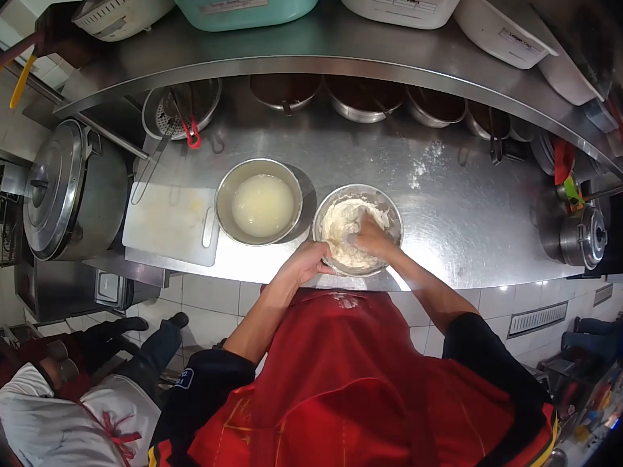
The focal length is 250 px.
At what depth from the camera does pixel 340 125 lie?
2.044ft

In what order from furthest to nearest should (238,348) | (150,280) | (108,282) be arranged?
(108,282)
(150,280)
(238,348)

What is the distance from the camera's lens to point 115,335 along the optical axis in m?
1.301

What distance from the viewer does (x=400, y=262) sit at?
43.0 cm

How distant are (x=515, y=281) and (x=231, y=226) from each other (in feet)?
2.765

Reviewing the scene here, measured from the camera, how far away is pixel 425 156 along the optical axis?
598 mm

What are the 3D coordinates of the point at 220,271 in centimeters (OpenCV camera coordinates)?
(-24.2, 10.5, 62.1)

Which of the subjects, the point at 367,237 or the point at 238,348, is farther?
the point at 367,237

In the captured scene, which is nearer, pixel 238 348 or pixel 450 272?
pixel 238 348

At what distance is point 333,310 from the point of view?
0.441 m

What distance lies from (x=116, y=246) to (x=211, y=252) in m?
0.616

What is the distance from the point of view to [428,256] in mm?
575

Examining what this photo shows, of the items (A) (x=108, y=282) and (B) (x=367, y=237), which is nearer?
(B) (x=367, y=237)

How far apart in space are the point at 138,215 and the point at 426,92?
0.878 metres

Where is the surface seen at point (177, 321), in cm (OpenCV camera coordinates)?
(-83.7, 57.6, 132.8)

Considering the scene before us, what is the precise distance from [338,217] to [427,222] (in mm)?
238

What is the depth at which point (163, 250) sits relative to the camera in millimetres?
577

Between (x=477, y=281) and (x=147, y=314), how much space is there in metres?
1.843

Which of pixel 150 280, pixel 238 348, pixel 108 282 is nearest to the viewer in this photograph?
pixel 238 348

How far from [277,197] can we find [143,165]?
44.7cm

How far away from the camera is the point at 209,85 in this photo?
0.574 metres

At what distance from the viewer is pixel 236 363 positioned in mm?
372

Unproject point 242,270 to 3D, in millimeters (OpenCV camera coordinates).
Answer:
(-188, 103, 658)
